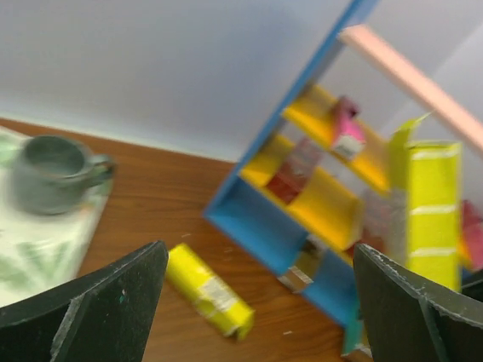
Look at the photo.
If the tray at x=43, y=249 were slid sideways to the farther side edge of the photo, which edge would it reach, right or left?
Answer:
right
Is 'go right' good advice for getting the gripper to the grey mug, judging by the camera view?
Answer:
no
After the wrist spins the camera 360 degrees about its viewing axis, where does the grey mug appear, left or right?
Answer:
left
